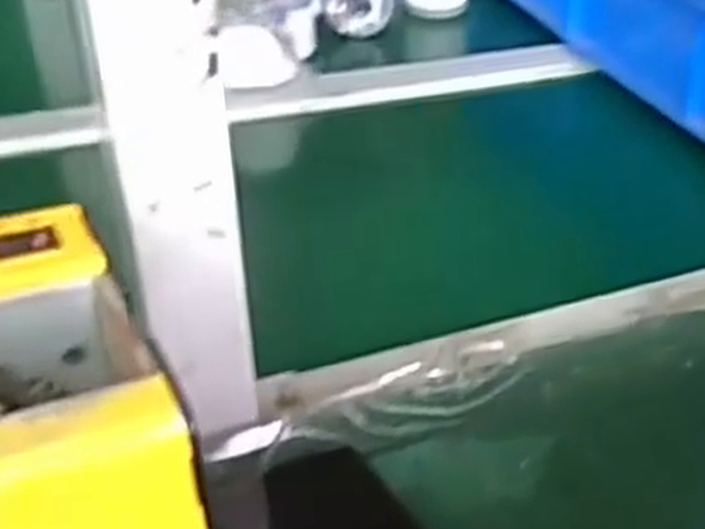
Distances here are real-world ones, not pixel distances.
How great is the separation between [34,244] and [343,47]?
1.950 feet

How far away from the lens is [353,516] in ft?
1.556

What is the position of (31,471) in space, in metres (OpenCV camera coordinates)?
(-0.080, 0.055, 0.291)

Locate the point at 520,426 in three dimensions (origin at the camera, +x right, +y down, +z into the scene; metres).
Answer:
(0.082, 0.079, 0.494)

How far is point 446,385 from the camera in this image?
1.660ft

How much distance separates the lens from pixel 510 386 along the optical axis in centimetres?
50.9

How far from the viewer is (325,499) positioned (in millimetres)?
490

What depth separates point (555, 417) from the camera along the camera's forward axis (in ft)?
1.626

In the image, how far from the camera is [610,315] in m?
0.558

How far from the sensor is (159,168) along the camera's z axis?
0.417 meters

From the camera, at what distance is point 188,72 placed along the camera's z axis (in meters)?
0.400

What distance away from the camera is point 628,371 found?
52.5 centimetres

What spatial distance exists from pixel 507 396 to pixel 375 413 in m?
0.066

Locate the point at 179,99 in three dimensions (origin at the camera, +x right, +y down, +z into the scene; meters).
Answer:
(-0.058, -0.058, 0.405)

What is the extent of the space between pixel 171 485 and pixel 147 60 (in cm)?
16.0
